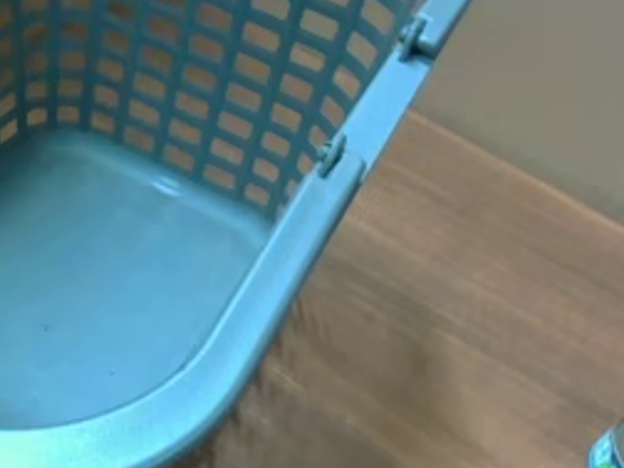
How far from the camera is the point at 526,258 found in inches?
28.50

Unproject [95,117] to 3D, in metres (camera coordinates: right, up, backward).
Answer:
(-0.169, 0.090, -0.618)

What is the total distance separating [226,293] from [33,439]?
39.2 cm

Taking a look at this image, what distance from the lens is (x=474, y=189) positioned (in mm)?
776

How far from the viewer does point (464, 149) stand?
2.683ft

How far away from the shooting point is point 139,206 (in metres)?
0.60

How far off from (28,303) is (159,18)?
0.705 ft

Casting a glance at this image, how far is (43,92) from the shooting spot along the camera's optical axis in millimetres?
596

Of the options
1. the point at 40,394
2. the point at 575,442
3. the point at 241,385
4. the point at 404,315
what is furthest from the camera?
the point at 404,315

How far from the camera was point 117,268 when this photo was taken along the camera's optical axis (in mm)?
549

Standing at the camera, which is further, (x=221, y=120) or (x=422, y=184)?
(x=422, y=184)

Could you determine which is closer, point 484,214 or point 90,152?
point 90,152

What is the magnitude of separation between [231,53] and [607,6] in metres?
0.35

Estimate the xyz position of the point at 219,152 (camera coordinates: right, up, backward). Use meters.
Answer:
(-0.071, 0.060, -0.606)

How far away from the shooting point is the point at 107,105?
611 millimetres

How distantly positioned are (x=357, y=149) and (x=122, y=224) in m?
0.33

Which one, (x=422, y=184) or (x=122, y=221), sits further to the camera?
(x=422, y=184)

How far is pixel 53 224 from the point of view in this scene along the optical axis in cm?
56.0

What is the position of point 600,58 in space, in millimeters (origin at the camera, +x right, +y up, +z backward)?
(242, 147, -747)

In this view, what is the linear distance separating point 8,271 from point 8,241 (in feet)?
0.09

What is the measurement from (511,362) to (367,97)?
1.199 ft

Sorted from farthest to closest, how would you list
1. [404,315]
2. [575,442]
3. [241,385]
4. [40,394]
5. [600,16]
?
[600,16] → [404,315] → [575,442] → [40,394] → [241,385]

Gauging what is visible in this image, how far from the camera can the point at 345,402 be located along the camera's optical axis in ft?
1.83
